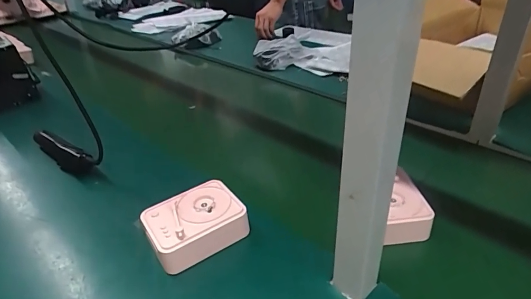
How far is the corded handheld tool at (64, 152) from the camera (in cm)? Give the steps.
Edges: (33, 136), (92, 169)
Physical size across the view ≈ 12.8 cm
Size in the image = √((92 − 33)² + (169 − 136)²) = 68 px
Focal length ≈ 370 px
Distance from the camera = focal length × physical size ÷ size in the image = 370 × 12.8 ÷ 68 = 69.6 cm
